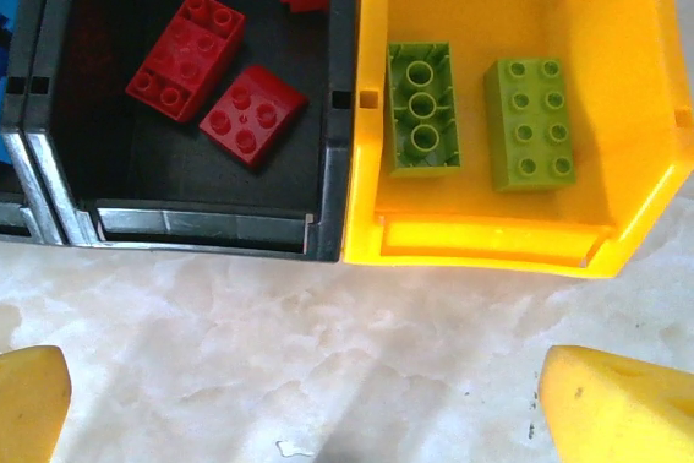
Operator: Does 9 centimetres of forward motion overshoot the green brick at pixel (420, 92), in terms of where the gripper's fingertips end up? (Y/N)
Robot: N
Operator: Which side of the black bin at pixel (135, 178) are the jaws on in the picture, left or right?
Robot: right
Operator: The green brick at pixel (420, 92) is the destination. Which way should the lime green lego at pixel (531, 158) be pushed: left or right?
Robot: left
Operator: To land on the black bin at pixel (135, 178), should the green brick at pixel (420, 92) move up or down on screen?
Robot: down
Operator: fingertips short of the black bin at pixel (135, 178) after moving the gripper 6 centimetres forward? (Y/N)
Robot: Y
